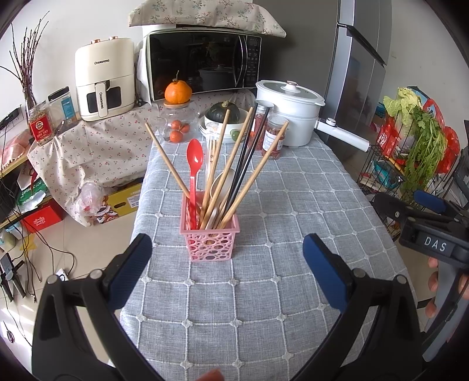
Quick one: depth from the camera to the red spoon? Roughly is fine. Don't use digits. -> Ten inches
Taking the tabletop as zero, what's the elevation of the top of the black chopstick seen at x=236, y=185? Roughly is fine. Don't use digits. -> Six inches
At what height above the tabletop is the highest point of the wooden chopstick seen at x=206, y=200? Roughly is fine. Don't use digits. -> Six inches
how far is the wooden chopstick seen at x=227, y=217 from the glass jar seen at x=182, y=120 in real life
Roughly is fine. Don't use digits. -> Sixteen inches
